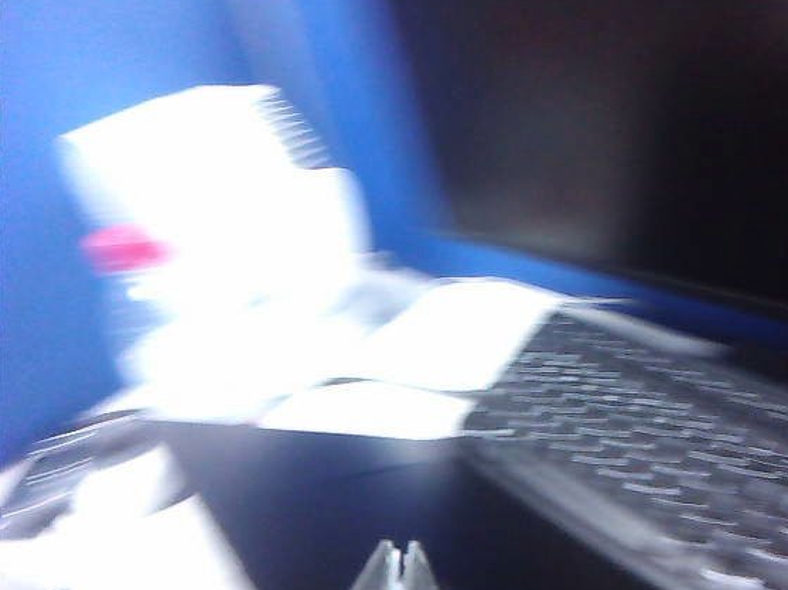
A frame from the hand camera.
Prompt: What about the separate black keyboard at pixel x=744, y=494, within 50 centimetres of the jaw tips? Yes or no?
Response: Yes.

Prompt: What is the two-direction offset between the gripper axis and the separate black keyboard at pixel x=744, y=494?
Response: Right: 17.4 centimetres / down: 21.7 centimetres.

